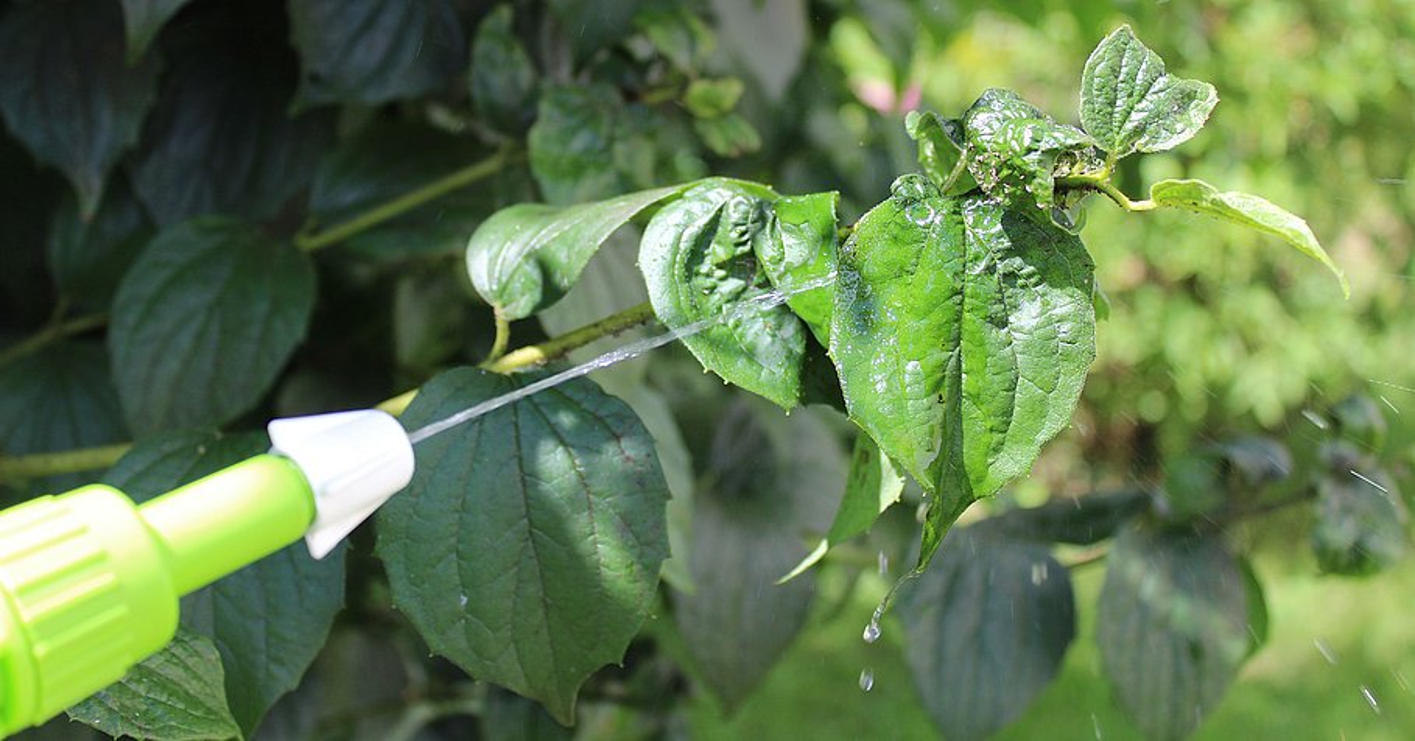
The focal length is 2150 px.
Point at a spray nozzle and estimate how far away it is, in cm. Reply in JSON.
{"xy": [344, 467], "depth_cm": 35.3}
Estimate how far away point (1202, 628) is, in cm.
57.9
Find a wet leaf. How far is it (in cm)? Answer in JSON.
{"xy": [959, 338], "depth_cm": 38.7}
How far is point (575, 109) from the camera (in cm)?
57.2
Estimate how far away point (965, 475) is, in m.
0.386
